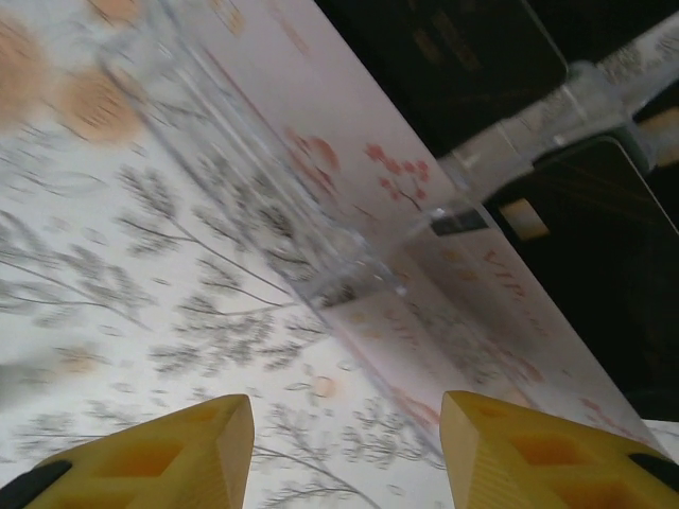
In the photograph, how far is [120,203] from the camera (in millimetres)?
156

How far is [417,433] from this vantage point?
0.181 m

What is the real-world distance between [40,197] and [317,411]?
0.136m

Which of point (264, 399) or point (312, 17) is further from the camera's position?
point (264, 399)

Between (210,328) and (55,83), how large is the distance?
10.7 cm

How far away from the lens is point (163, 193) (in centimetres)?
15.8

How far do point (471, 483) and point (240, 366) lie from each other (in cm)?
11.4

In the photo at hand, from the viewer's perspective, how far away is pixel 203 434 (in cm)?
7.2

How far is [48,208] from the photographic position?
0.153 m

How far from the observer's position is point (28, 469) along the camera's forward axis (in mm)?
160

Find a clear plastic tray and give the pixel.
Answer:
[319,244]

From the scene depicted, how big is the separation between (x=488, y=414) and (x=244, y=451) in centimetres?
5.1

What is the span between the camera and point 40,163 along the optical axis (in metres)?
0.151

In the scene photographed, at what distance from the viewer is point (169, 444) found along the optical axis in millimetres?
71

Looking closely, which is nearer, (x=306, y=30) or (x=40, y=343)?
(x=306, y=30)

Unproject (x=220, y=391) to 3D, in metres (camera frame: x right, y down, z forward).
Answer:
(-0.050, 0.056, 0.168)

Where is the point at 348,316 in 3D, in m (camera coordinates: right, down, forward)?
(0.002, 0.026, 0.172)
